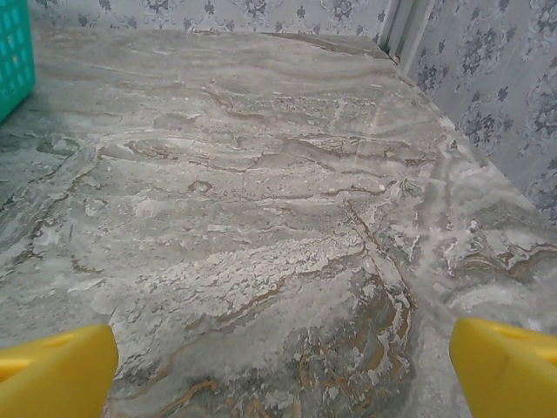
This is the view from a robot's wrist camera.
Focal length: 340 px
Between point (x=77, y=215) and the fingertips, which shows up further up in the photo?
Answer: point (x=77, y=215)
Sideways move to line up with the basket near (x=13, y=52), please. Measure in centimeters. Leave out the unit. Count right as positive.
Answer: -18.5
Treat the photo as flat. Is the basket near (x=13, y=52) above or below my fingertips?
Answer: above
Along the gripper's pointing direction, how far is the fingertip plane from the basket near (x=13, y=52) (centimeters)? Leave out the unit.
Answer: 19.0
